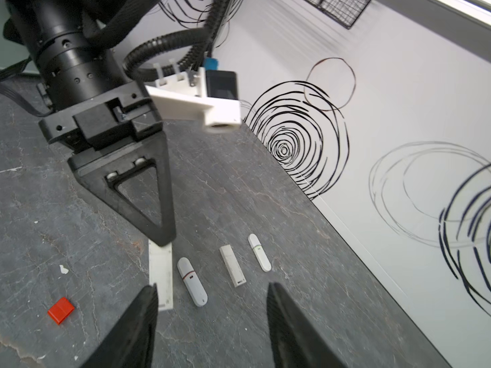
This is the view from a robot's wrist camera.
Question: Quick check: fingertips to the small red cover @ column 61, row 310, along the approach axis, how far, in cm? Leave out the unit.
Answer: 7.4

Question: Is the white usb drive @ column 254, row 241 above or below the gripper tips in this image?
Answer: above

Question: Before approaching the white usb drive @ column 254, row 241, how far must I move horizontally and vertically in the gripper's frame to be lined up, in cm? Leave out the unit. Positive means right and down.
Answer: 6.8, 19.2

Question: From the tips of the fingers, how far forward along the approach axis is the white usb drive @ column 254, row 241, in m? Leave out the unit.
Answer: 0.229

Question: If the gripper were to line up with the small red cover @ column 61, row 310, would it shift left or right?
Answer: left

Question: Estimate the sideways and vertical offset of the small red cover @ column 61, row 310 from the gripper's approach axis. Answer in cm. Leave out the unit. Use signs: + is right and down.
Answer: -14.8, 12.7

